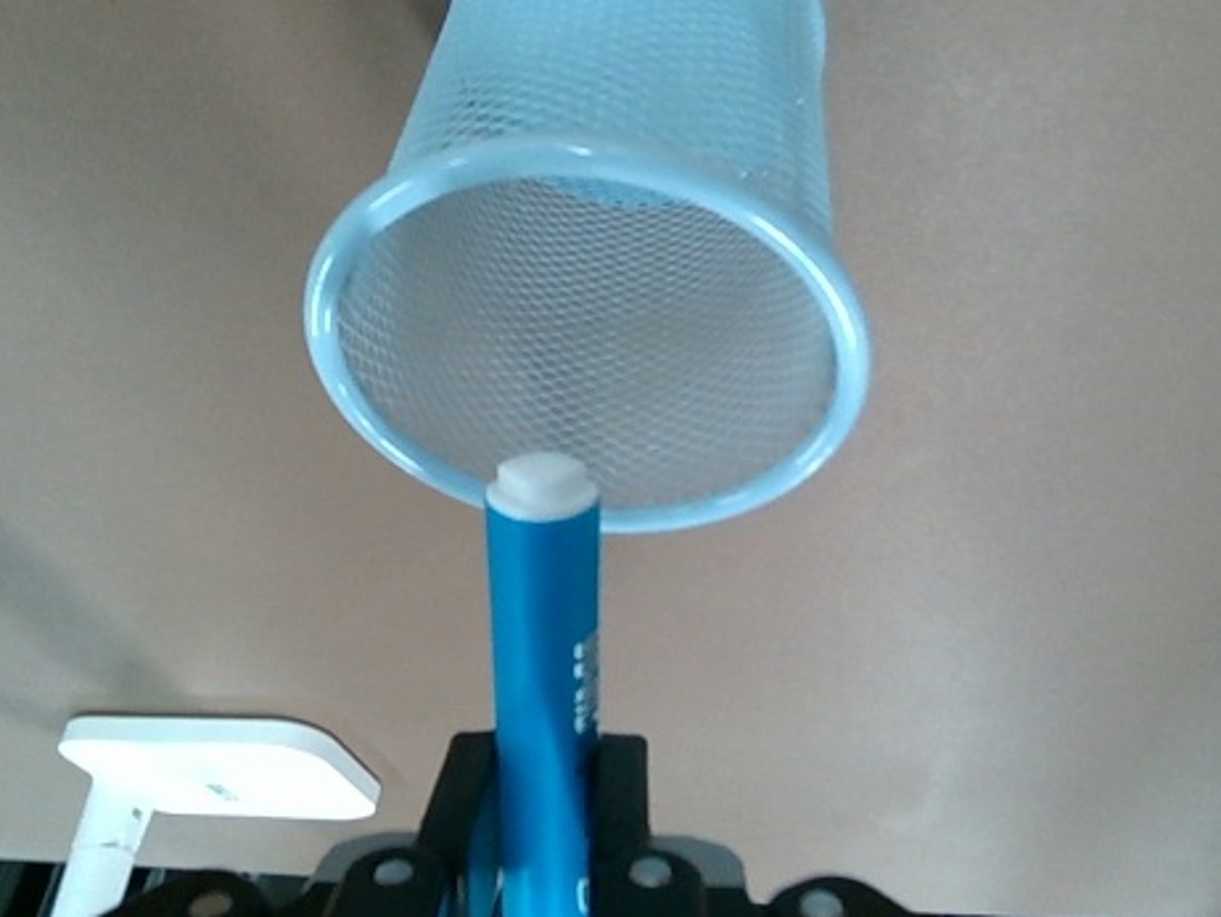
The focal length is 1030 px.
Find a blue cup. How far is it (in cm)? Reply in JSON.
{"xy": [643, 107], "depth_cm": 13.8}
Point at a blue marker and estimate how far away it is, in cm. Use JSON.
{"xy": [540, 714], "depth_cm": 13.9}
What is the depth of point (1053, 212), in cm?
24.5
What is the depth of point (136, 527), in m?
0.402
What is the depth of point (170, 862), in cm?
83.4
